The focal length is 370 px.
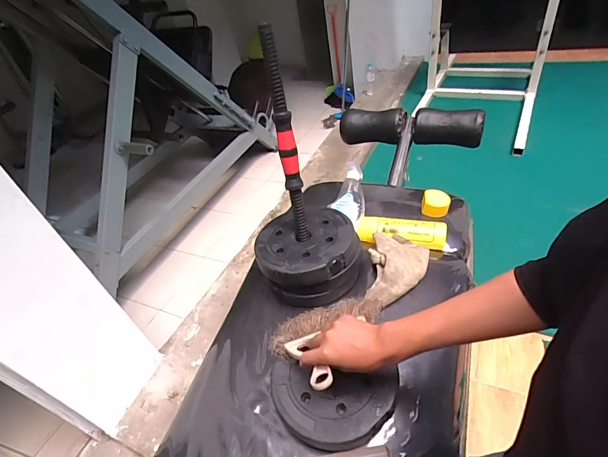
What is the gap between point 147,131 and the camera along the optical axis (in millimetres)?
2127

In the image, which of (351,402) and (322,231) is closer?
(351,402)

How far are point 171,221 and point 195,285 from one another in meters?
0.432

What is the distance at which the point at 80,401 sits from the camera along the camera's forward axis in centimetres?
107.2

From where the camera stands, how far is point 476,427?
1.090m

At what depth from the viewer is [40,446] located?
1.073m

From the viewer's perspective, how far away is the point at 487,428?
3.552ft

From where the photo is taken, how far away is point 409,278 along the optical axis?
0.660 meters

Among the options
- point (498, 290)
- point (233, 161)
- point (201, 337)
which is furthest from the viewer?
point (233, 161)

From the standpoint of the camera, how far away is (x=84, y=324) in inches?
41.92

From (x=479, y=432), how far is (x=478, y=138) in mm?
891

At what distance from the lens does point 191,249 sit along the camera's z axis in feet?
7.151

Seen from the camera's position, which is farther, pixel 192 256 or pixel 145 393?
pixel 192 256

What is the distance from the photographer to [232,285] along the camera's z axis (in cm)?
155.8

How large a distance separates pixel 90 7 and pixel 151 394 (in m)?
1.485

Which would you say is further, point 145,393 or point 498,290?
point 145,393

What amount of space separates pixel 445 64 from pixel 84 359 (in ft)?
8.466

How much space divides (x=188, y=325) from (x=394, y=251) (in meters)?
1.008

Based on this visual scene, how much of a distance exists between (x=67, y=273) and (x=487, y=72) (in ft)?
8.532

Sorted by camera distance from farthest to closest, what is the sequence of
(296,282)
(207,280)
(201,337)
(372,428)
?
(207,280) > (201,337) > (296,282) > (372,428)

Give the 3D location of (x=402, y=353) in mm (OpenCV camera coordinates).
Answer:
(116, 147, 436)

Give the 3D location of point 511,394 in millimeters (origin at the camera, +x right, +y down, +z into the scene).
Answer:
(638, 509, 1130)

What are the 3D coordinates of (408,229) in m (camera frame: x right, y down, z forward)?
(0.217, 0.002, 0.763)
